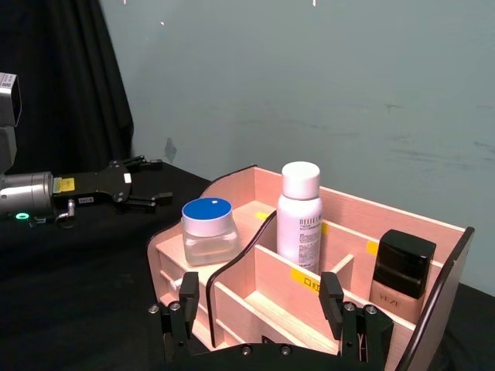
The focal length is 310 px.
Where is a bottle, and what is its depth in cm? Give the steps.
Position in the image: (299, 201)
Endpoints: (276, 215), (321, 218)
Size in pixels = sqrt((321 - 276)^2 + (218 - 215)^2) = 45 px
True size ≈ 4.2 cm
Distance from the camera = focal length * true size / size in pixels = 310 * 4.2 / 45 = 28.9 cm
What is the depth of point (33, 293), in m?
0.414
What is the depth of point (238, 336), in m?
0.286
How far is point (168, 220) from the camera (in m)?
0.589
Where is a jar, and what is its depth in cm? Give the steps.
Position in the image: (210, 233)
Endpoints: (205, 198), (214, 263)
Size in pixels = sqrt((214 - 205)^2 + (263 - 198)^2) = 66 px
True size ≈ 7.2 cm
Distance from the camera = focal length * true size / size in pixels = 310 * 7.2 / 66 = 33.8 cm
